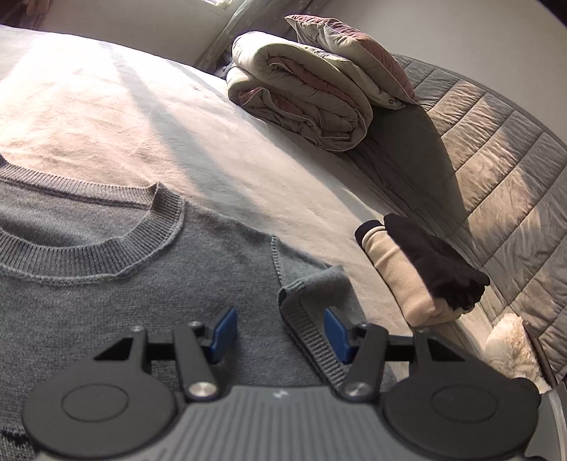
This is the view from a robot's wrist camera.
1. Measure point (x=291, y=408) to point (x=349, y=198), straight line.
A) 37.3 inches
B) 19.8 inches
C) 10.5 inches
B)
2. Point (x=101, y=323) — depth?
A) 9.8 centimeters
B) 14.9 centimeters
A)
